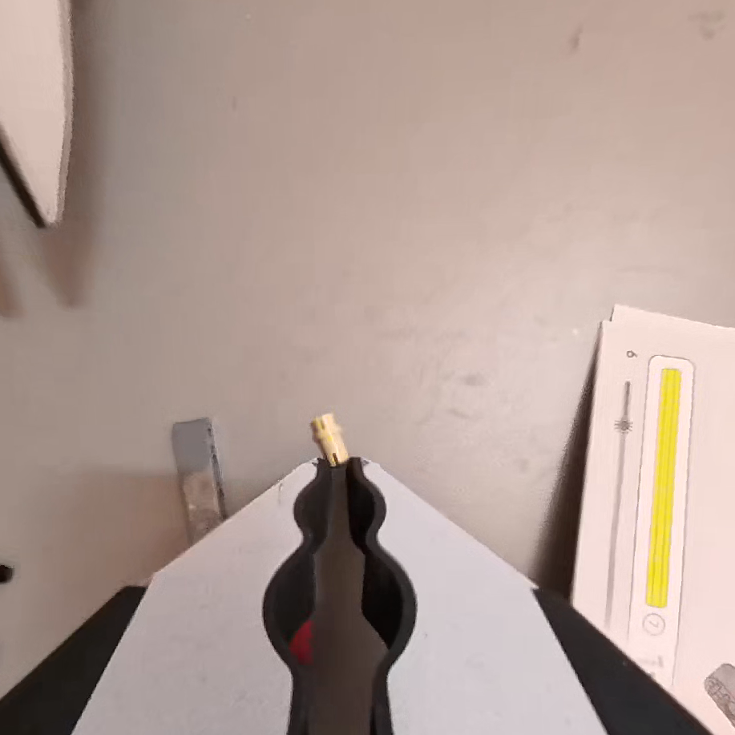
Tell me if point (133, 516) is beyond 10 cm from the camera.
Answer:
yes
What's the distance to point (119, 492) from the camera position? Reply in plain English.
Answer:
Looking through the camera, point (119, 492) is about 15.2 cm away.
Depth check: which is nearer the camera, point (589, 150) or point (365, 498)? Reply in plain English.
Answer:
Between point (365, 498) and point (589, 150), the nearer to the camera turns out to be point (365, 498).
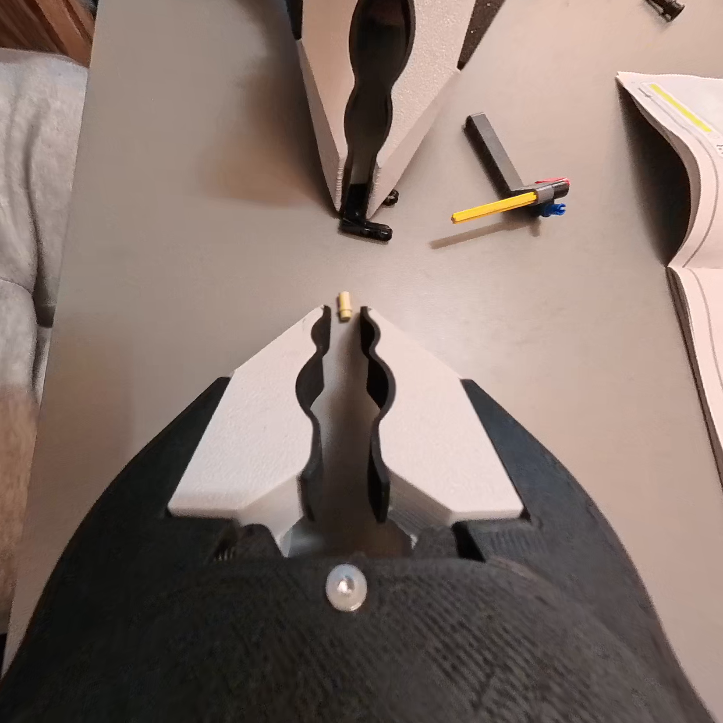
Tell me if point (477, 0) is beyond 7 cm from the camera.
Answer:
yes
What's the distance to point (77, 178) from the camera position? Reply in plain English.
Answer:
Looking through the camera, point (77, 178) is about 15.6 cm away.
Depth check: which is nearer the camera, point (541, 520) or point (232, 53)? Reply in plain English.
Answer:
Between point (232, 53) and point (541, 520), the nearer to the camera turns out to be point (541, 520).
